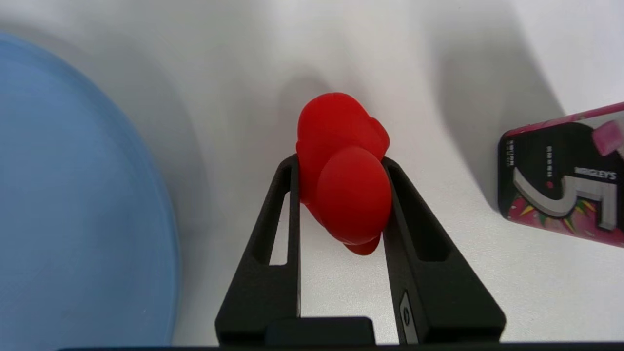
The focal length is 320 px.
Can you see a gum box? Answer in JSON.
=> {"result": true}
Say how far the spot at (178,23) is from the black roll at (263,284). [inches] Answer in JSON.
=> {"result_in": null}
